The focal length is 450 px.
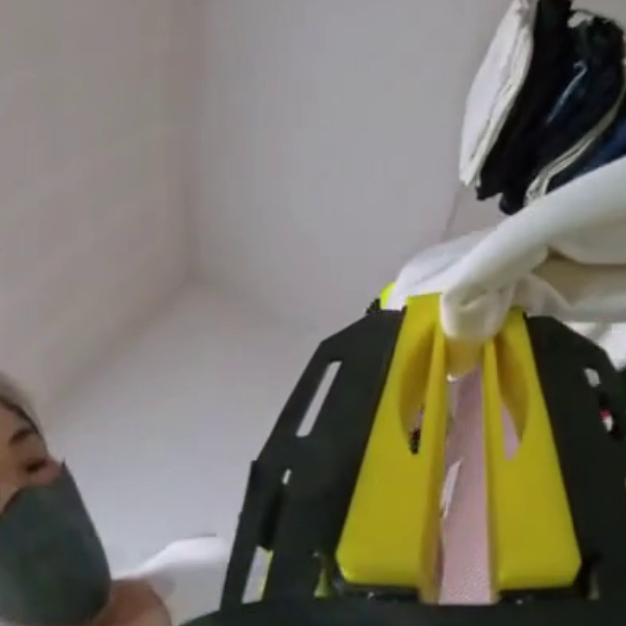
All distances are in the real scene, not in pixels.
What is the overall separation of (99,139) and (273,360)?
1.606 meters

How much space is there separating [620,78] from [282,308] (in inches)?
111.13

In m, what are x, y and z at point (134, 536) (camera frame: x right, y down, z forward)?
(-0.942, 1.060, 2.078)

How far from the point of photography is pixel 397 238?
2373 millimetres

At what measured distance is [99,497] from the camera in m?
2.209

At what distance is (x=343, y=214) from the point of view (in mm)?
2451

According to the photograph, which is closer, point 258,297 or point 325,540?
point 325,540

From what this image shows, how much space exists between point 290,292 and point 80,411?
1.525 m

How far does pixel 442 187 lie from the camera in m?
2.049

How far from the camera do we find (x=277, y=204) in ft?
8.671

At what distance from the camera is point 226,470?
234.7cm

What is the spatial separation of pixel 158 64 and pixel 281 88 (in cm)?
69.7

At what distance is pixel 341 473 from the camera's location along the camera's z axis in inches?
2.96

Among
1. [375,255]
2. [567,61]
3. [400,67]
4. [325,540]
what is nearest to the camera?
[325,540]

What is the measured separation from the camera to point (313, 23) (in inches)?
72.77

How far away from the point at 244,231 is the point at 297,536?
9.637 feet

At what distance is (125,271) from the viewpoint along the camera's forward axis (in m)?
2.756

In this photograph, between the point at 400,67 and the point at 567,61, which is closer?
the point at 567,61

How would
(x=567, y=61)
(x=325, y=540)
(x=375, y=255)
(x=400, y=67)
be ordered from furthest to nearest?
(x=375, y=255)
(x=400, y=67)
(x=567, y=61)
(x=325, y=540)

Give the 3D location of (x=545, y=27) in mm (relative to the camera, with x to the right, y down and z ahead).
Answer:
(326, -448, 544)

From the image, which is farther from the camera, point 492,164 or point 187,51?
point 187,51

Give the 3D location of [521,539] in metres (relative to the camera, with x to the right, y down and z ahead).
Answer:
(0.029, 0.035, 0.058)

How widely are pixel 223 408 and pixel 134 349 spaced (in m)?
0.757
